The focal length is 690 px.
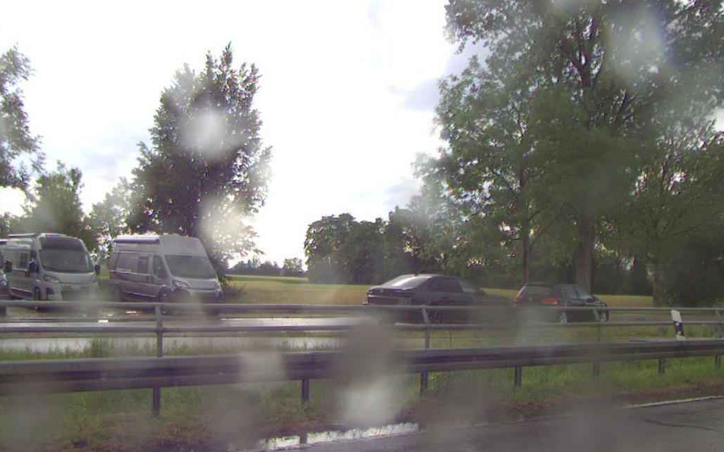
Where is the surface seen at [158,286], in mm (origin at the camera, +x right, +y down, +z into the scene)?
(-6897, 1957, 22574)

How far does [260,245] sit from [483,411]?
2953cm

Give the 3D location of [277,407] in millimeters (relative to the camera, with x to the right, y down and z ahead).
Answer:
(-974, 2014, 7753)

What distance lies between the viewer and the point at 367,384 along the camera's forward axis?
10.5 m

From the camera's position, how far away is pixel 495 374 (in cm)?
1027

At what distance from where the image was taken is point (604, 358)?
45.9ft

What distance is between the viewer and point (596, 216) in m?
41.6

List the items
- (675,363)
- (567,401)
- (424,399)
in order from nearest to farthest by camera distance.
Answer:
(424,399), (567,401), (675,363)

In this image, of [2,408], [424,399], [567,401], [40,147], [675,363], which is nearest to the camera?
[2,408]

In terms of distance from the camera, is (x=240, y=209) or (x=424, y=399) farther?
(x=240, y=209)

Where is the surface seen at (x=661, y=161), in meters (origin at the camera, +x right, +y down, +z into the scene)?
(17.96, -3.63, 45.56)

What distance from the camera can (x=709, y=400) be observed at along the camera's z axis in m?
10.4

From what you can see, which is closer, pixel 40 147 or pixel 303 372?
pixel 303 372

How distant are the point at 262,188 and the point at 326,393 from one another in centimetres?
3026

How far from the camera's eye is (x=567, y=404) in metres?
10.5

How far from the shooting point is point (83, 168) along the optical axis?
51751 mm

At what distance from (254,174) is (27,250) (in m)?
15.0

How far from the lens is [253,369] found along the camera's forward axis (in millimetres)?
7534

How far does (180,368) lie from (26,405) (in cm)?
198

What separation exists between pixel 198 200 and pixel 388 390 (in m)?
25.6

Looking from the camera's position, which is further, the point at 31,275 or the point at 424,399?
the point at 31,275

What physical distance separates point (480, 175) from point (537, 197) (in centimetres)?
279

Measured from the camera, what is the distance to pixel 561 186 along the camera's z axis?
3765 centimetres
